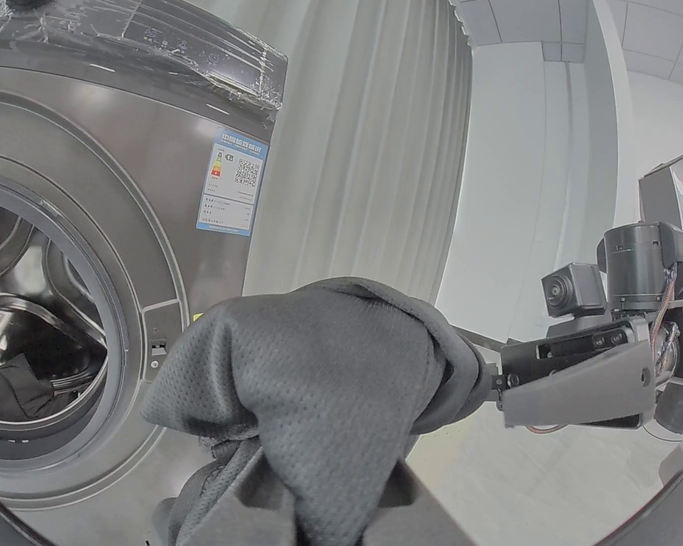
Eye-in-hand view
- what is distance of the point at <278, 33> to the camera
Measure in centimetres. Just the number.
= 63.4
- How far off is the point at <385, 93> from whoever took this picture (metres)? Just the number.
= 1.077
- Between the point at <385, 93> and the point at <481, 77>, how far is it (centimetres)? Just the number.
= 187.6
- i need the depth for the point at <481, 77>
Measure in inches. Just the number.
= 80.6
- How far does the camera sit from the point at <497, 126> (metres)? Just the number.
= 2.031
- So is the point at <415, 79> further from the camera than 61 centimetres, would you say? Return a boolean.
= true
